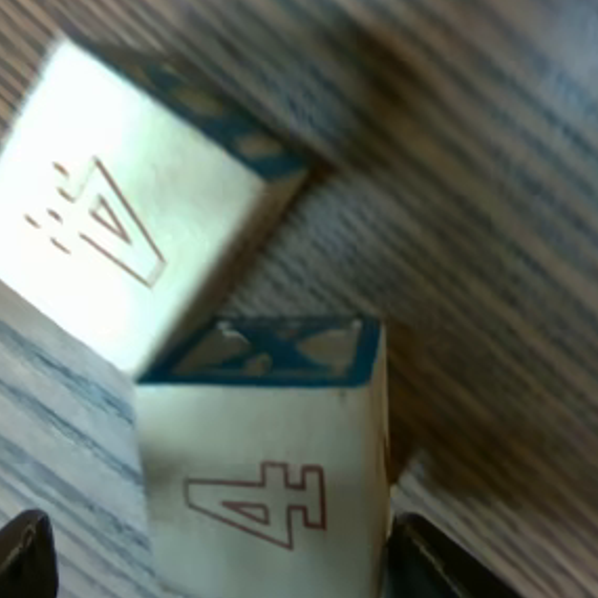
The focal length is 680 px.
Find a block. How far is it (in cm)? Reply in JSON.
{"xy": [141, 185], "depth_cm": 7.7}
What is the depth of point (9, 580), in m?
0.076
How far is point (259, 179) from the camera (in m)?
0.074
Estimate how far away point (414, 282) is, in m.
0.101
